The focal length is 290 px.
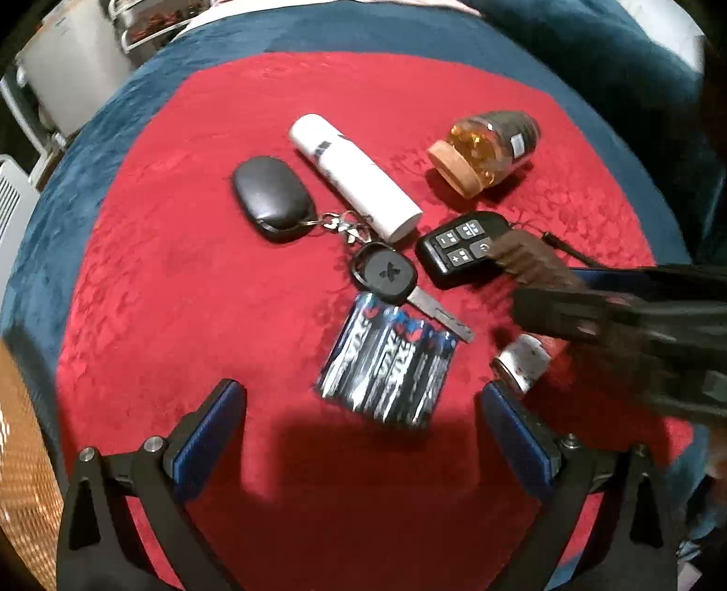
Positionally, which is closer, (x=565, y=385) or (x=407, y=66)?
(x=565, y=385)

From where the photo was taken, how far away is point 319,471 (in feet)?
0.320

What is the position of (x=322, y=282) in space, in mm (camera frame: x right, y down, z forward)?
(-19, -6, 130)

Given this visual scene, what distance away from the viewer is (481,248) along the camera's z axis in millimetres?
136

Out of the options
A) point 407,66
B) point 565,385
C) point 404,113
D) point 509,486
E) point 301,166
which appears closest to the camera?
point 509,486

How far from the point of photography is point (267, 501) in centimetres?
8.8

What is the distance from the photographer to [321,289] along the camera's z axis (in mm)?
128

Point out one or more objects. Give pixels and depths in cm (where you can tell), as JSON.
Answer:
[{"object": "black fob", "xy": [274, 198], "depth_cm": 13.3}, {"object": "black remote", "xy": [461, 249], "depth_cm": 13.5}, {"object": "white tube", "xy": [353, 177], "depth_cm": 13.4}, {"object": "blue cloth", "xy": [135, 107]}]

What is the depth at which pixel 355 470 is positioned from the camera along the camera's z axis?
100mm

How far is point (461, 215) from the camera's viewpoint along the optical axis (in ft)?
0.478

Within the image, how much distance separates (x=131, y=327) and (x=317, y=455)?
0.105 m

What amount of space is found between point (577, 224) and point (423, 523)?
0.215 m

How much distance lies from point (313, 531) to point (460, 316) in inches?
4.63

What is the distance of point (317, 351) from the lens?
11.7 cm

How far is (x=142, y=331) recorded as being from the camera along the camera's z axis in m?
0.104

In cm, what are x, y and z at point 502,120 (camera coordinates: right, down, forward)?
(8.3, -10.6, 13.4)

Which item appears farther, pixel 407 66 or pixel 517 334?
pixel 407 66

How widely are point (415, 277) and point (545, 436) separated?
0.089 metres
